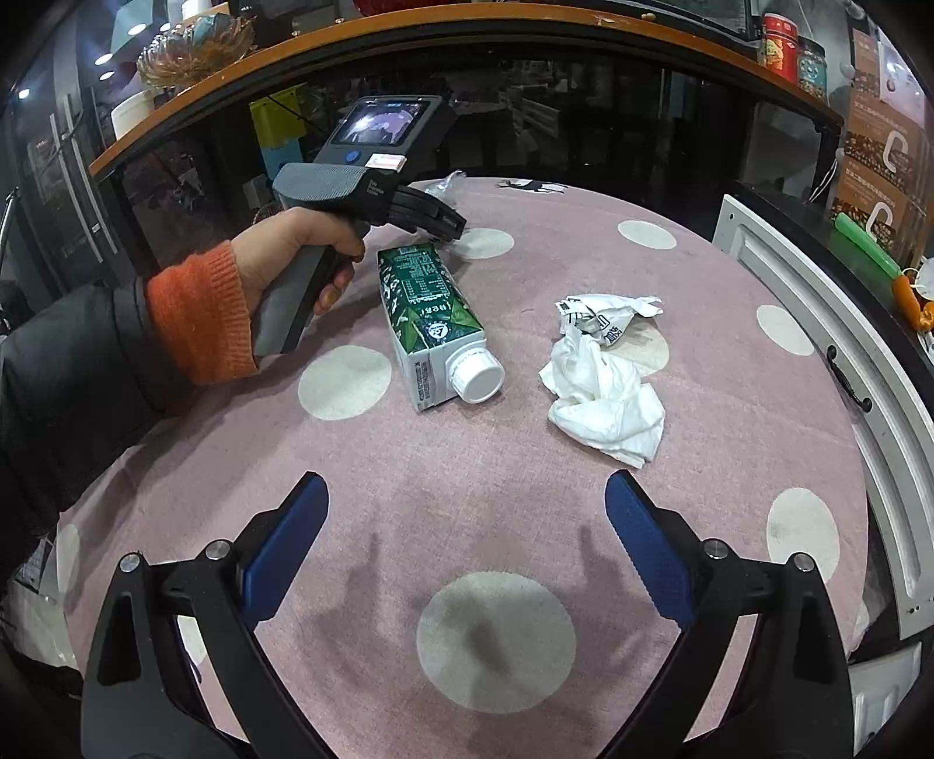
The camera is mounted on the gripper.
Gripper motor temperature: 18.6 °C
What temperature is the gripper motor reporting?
18.6 °C
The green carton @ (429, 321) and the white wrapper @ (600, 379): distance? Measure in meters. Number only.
0.098
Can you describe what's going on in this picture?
A person in a dark jacket with an orange cuff is holding a grey hand-held device with a small screen over a cloth-covered table. On the table are a green and white carton lying on its side, a crumpled white tissue and a wrapper. Shelves with jars, boxes and other items are around the table, and two gripper fingers reach in from the bottom.
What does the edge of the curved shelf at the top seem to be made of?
It looks like it is made of wood.
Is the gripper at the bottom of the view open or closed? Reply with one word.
Open
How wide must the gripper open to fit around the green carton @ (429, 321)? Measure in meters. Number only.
0.046
